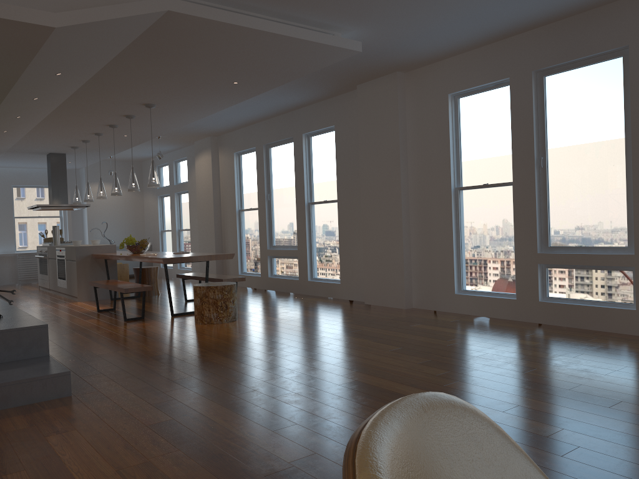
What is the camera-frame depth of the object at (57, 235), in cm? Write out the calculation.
Edges: (56, 225), (56, 245)
Physical size across the line of sight ≈ 36.5 cm
Size in pixels = 245 - 225 = 20 px
Focal length ≈ 550 px
Distance = focal length · physical size / size in pixels = 550 · 36.5 / 20 = 1003.8 cm
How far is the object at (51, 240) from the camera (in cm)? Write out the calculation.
Edges: (43, 240), (63, 240)
Physical size across the line of sight ≈ 40.1 cm
Size in pixels = 63 - 43 = 20 px
Distance = focal length · physical size / size in pixels = 550 · 40.1 / 20 = 1102.8 cm
